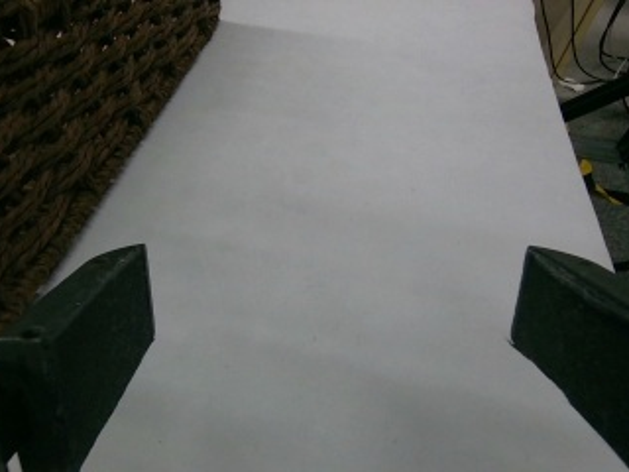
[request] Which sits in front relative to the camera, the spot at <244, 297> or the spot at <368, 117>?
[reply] The spot at <244, 297>
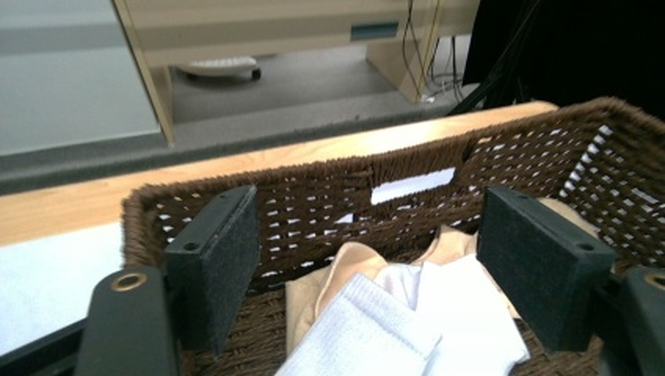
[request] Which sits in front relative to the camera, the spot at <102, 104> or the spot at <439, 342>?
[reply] The spot at <439, 342>
